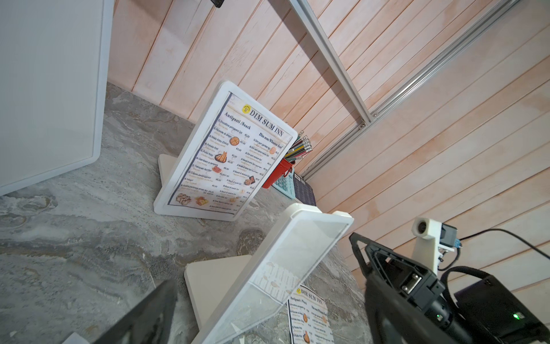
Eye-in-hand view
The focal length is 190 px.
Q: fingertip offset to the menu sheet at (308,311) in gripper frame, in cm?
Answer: right 8.1, down 33.2, forward 17.9
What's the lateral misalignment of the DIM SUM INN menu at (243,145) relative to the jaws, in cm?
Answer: left 4.2
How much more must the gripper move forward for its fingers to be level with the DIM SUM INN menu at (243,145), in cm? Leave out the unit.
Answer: 23.1
